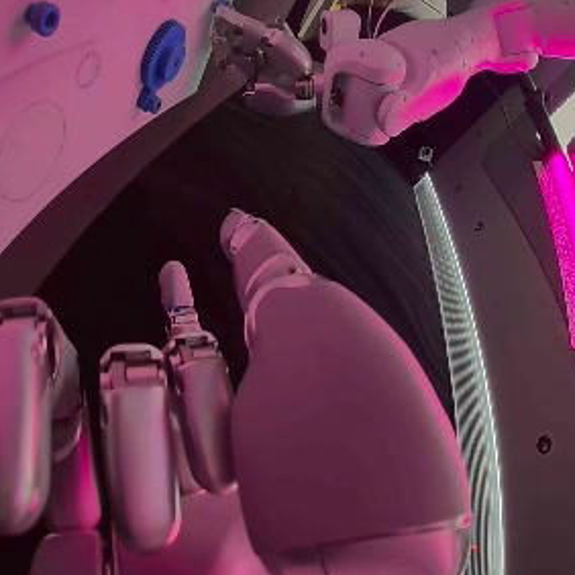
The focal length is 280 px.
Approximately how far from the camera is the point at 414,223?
2.023 m

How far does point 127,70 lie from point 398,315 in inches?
52.43

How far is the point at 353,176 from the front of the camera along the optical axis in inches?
64.87

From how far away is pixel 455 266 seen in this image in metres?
1.678

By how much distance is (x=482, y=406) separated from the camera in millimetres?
1124

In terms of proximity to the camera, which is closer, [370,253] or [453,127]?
[370,253]

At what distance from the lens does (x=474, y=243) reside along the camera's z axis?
1.620m

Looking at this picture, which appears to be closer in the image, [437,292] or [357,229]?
[357,229]

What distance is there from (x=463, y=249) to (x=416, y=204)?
72.8 centimetres

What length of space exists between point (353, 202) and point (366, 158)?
0.667 m

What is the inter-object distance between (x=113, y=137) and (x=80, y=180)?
0.050 meters

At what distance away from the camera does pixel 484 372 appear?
1.197 meters

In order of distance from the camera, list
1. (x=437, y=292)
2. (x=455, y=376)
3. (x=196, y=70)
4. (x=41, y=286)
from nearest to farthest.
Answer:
(x=41, y=286), (x=196, y=70), (x=455, y=376), (x=437, y=292)

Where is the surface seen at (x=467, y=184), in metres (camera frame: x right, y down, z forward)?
(1.420, -0.666, 1.888)

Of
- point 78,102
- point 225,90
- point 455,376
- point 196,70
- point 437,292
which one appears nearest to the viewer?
point 78,102

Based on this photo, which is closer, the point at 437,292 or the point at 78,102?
the point at 78,102

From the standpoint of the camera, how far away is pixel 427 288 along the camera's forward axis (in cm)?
165.7

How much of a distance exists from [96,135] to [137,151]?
14.0cm

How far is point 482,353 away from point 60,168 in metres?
1.671

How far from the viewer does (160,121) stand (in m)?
0.344

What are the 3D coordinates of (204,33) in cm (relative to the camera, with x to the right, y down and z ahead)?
(-9.5, -26.3, 28.9)

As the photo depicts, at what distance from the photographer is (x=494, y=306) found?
51.48 inches

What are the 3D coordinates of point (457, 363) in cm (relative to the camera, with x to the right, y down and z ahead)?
(94.7, 31.1, 134.4)
